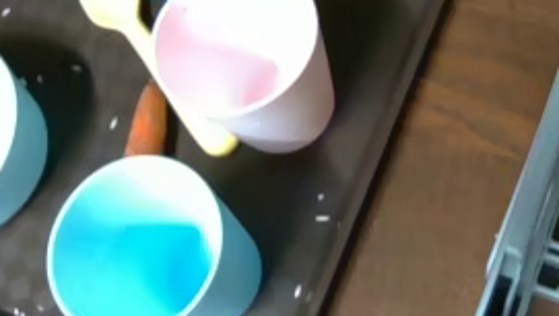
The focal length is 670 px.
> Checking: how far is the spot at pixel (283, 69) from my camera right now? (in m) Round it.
Approx. 0.36 m.
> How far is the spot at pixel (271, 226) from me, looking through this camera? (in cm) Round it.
Approx. 36 cm.
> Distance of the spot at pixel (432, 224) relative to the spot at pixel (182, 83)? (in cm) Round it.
Approx. 14 cm.
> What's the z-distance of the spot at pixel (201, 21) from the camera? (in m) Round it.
Approx. 0.33 m.
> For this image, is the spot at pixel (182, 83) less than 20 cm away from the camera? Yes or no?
No.
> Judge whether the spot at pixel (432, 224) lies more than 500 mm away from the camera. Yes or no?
No.
